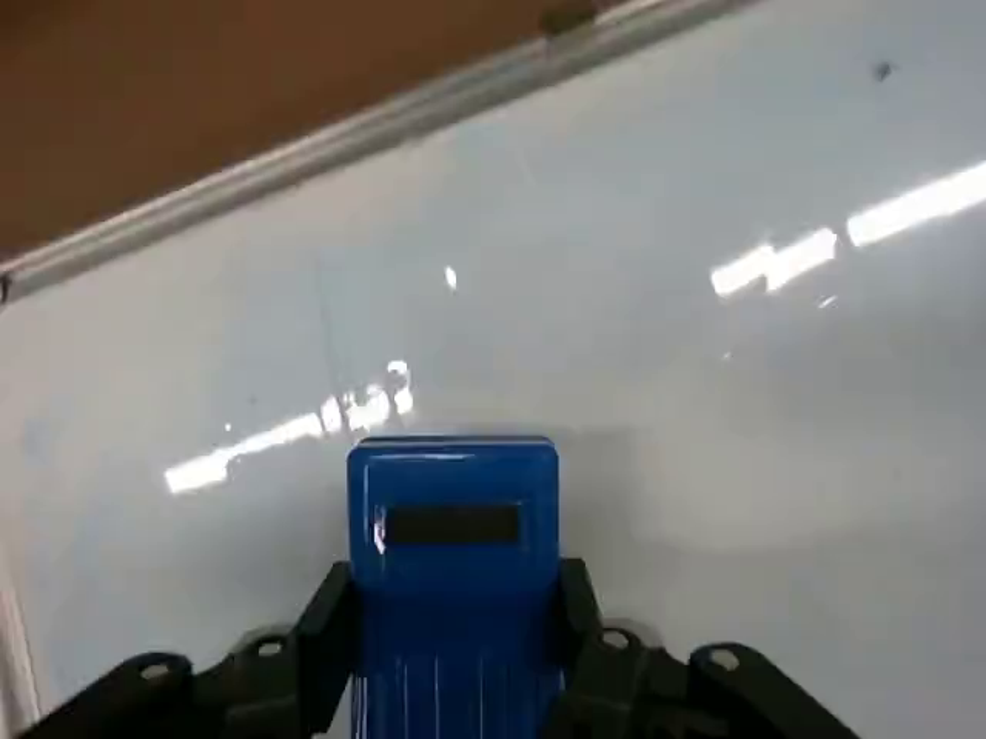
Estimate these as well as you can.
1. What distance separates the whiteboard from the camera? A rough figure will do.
187 millimetres
